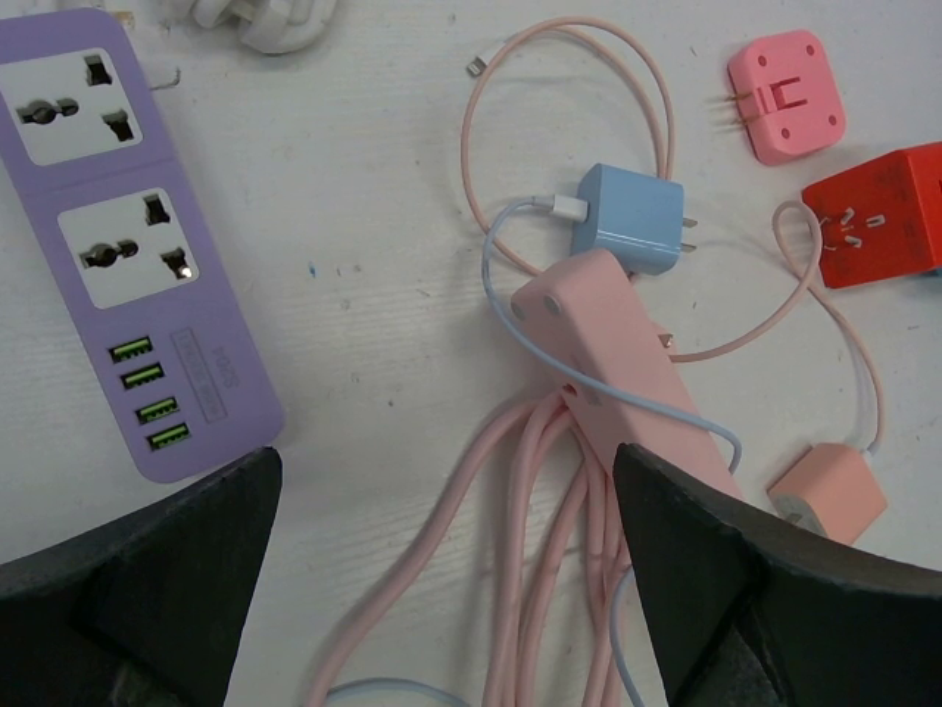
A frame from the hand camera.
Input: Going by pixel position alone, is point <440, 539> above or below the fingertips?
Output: Below.
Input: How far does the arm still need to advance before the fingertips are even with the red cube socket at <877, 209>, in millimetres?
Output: About 161 millimetres.
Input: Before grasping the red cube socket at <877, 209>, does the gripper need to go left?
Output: No.
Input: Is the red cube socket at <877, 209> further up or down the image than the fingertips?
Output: Up.
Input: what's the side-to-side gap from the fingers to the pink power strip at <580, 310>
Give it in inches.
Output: Right by 1.7 inches.
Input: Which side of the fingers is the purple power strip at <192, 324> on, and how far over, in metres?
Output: Left by 0.088 metres.
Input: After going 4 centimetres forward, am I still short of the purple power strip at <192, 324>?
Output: Yes.
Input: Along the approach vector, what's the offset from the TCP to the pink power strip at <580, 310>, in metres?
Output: About 0.060 metres.
